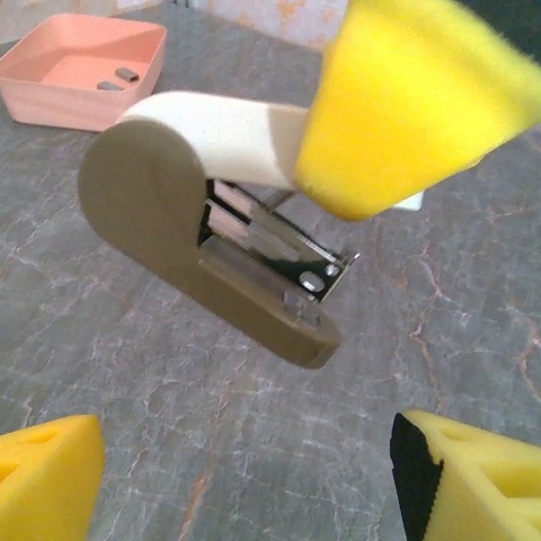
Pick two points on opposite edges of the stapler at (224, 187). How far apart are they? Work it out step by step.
Physical span ~ 5.4 cm
Edges: (121, 118), (347, 269)
Span in the image = sqrt((347 - 121)**2 + (269 - 118)**2) = 272 px
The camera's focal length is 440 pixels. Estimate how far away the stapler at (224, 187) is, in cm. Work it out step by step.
Depth = focal length * physical span / span in the image = 440 * 5.4 / 272 = 8.7 cm
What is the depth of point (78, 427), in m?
0.083
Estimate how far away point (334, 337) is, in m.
0.090
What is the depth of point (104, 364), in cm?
24.3
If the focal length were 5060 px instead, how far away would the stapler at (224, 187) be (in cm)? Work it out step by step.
Depth = focal length * physical span / span in the image = 5060 * 5.4 / 272 = 100.5 cm
